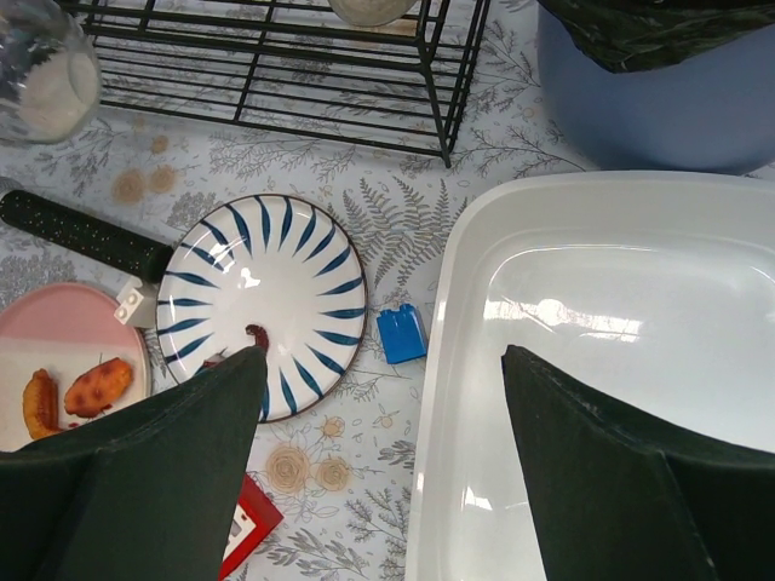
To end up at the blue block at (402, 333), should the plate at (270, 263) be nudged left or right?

right

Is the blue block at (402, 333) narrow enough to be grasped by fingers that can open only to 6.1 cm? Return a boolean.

true

